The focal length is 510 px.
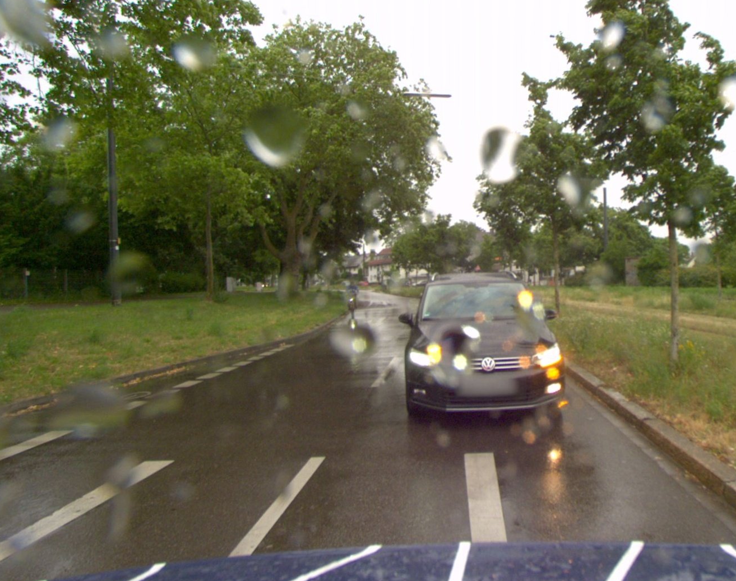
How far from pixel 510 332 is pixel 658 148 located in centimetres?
291

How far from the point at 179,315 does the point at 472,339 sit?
51.4 feet

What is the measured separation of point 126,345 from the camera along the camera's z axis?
41.3 feet

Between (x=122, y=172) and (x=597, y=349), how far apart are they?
20473mm

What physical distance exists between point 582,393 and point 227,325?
1267 cm

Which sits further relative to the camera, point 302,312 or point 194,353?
point 302,312

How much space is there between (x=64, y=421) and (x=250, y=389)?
94.7 inches

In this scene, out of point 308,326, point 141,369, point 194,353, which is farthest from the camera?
point 308,326

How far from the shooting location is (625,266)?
50.5m

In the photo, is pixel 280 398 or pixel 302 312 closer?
pixel 280 398

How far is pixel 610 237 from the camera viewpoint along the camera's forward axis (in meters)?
57.4

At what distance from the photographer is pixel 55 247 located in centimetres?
2558

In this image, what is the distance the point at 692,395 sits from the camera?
4.97 metres

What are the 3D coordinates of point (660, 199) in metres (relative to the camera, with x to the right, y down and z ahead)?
(3.80, -1.17, 5.98)

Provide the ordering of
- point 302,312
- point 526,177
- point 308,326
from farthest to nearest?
point 302,312 → point 308,326 → point 526,177

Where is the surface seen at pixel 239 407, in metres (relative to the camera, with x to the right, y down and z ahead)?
(-1.65, 1.62, 7.58)

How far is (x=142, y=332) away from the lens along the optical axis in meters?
13.7

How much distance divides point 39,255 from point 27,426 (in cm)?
2008

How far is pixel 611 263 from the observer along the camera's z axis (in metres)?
51.6

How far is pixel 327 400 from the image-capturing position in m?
7.55

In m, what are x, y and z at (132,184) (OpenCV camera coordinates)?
(-9.03, -4.28, 22.80)

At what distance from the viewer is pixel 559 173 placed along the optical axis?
44.1 ft
